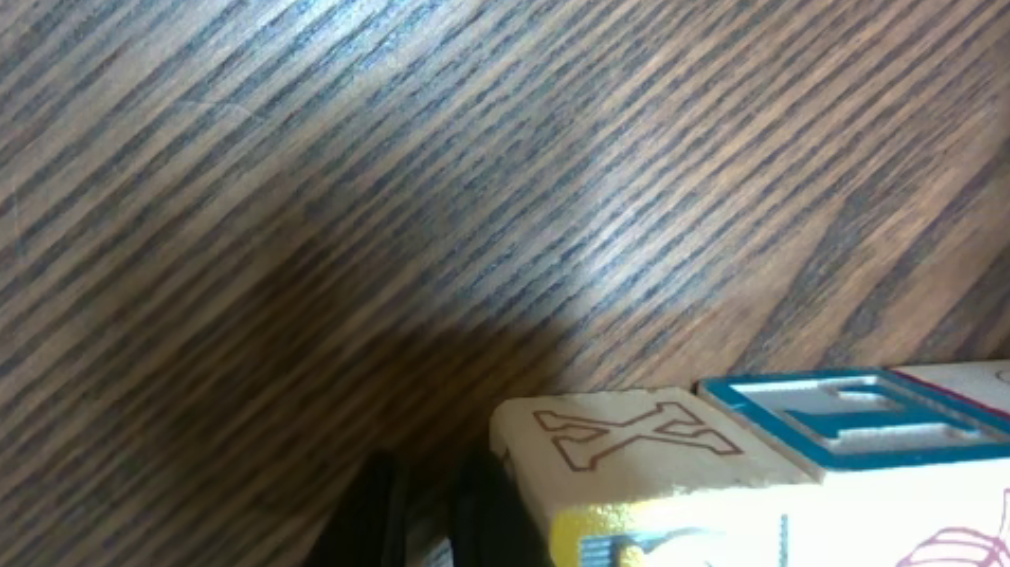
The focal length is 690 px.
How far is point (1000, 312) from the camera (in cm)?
10.2
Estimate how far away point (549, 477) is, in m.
0.074
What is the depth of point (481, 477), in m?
0.082
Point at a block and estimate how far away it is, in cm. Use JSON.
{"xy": [663, 496], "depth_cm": 6.9}
